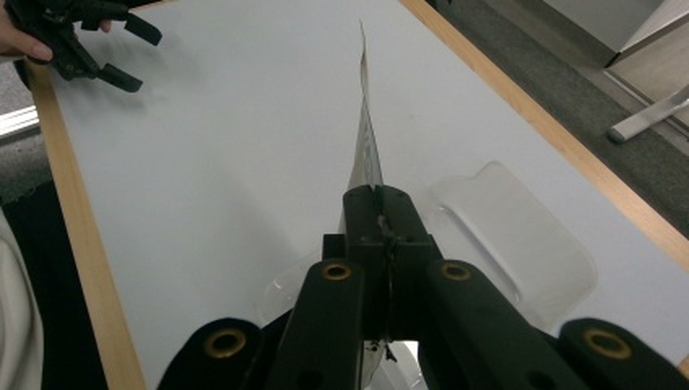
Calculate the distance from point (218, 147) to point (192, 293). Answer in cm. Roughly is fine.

approximately 17 centimeters

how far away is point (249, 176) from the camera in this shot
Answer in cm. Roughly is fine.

approximately 39 centimeters

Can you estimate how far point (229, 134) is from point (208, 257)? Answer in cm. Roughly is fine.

approximately 15 centimeters

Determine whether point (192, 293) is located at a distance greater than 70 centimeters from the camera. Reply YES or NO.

NO

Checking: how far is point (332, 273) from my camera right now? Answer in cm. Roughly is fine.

approximately 8 centimeters

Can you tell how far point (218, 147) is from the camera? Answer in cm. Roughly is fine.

approximately 41 centimeters

